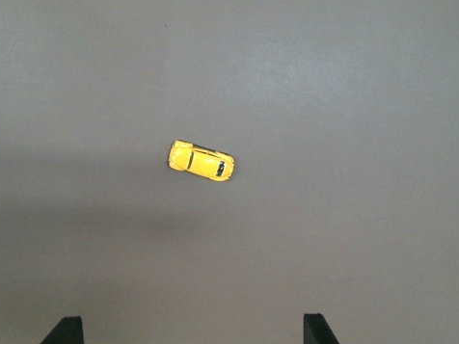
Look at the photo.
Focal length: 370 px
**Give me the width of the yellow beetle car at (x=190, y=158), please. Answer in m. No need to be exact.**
I'd say 0.04m.

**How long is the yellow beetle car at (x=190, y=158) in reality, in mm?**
About 106mm, I think.

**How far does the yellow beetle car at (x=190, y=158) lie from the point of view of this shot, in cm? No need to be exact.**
60cm.

